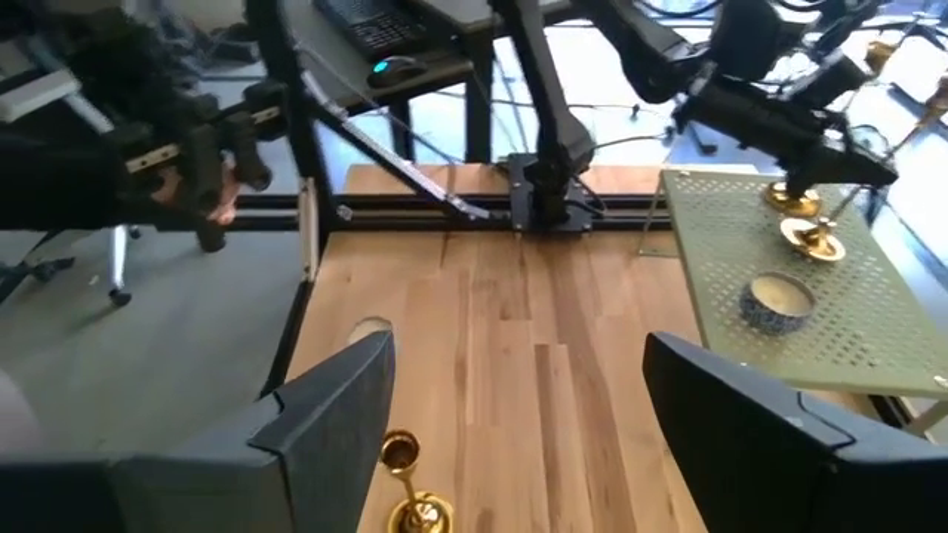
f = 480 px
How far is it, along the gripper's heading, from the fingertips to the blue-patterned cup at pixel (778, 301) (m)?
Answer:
0.325
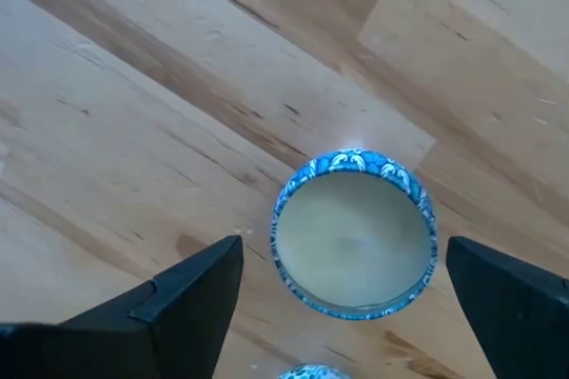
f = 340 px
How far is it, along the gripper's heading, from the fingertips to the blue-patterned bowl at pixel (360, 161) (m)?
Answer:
0.015
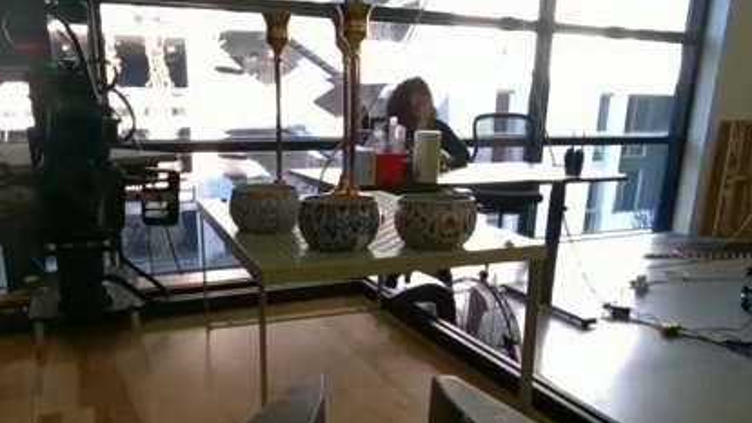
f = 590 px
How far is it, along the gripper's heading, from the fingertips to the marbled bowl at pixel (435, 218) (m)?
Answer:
0.324
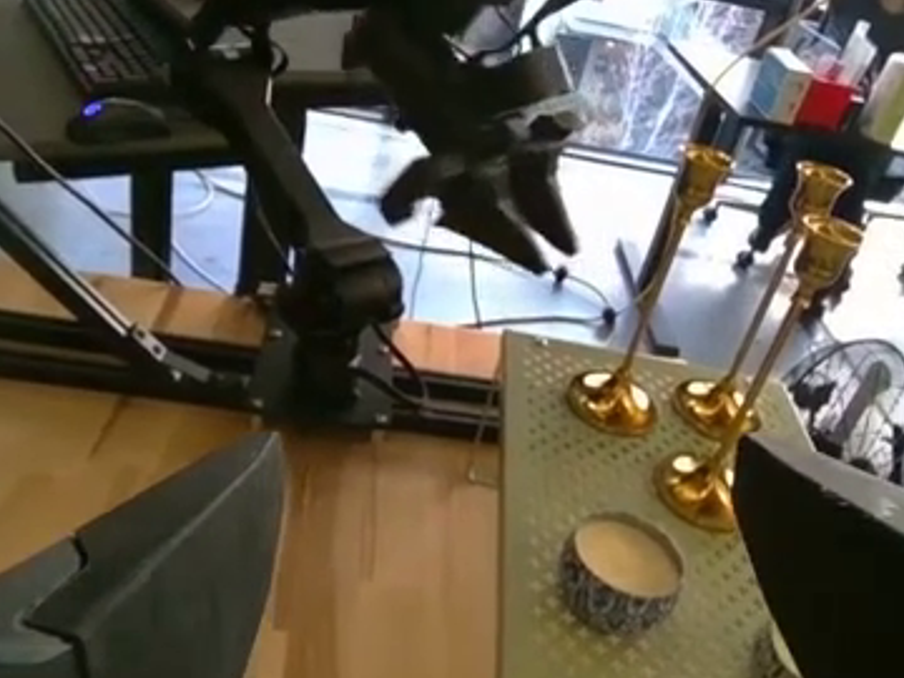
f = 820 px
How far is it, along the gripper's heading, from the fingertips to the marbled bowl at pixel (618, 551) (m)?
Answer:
0.259
